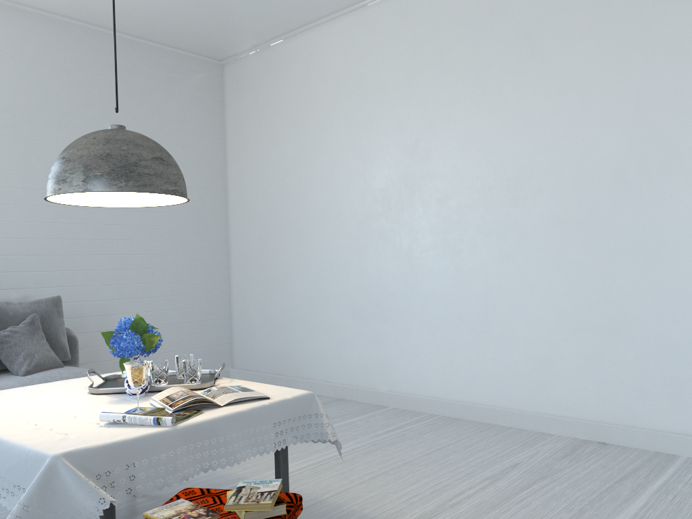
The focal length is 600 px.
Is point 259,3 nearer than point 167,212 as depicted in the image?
Yes

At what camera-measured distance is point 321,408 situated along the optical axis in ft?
8.54

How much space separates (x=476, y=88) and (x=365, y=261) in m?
1.79

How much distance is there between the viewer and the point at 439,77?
4968 mm

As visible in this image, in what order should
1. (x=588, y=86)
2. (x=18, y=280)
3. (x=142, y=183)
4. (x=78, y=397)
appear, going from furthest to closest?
(x=18, y=280) > (x=588, y=86) > (x=78, y=397) > (x=142, y=183)

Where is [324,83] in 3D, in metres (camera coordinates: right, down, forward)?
(-0.21, -1.83, 5.85)

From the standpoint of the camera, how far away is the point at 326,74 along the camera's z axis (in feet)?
19.1

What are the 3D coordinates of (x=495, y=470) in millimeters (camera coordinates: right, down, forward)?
(911, 1215, 3647)

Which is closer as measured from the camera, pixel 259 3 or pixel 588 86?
pixel 588 86

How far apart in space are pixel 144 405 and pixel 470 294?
9.79ft

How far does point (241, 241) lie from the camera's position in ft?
22.2

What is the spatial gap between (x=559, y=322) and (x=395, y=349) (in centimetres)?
153

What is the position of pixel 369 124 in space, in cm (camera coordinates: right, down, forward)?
(21, -133, 548)

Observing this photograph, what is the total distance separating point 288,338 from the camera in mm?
6294

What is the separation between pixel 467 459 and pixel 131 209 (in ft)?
13.5

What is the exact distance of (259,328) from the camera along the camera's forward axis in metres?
6.60

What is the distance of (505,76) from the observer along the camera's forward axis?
4.58m

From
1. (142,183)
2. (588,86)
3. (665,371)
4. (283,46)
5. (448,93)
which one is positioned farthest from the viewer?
(283,46)

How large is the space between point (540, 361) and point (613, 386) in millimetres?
538

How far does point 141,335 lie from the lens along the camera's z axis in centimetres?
267

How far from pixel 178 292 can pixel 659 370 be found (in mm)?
4638

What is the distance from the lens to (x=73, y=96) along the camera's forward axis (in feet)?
18.6

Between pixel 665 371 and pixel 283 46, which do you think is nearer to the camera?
pixel 665 371
